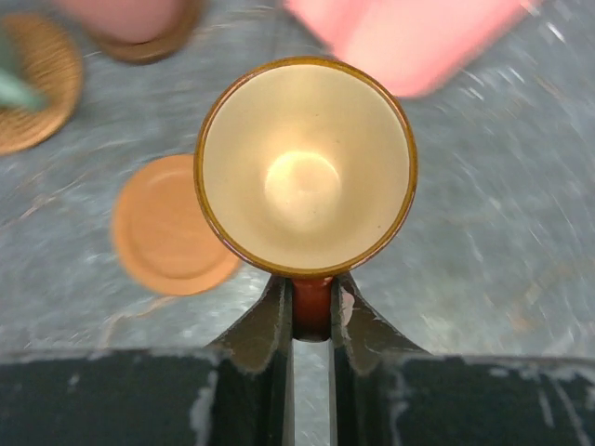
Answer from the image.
how far away is the spot at pixel x=474, y=64 from the camera in this shot
Measure in centimetres. A rough figure will do. Answer in JSON.
=> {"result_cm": 27}
How far is the spot at pixel x=514, y=152 from where the picture was taken? Measure in centimetres. A rough figure will do. Answer in JSON.
=> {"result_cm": 26}
Which of the spot at pixel x=293, y=104 or the spot at pixel x=240, y=342 is the shorter distance from the camera? Answer in JSON.
=> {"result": "spot at pixel x=240, y=342"}
